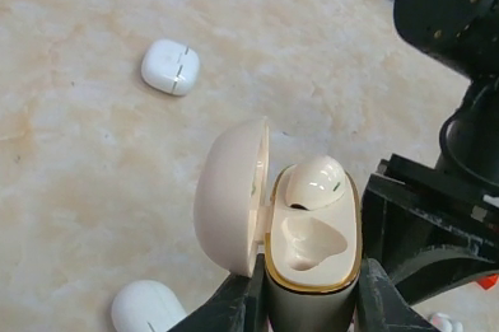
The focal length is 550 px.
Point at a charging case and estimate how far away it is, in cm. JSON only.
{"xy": [246, 220], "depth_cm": 11.6}
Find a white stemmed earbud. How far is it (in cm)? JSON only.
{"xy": [317, 183], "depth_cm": 13.0}
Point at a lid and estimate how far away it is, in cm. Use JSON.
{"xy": [234, 169], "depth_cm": 12.1}
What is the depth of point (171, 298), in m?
0.331
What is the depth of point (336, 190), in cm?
13.1
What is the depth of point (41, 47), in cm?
42.9
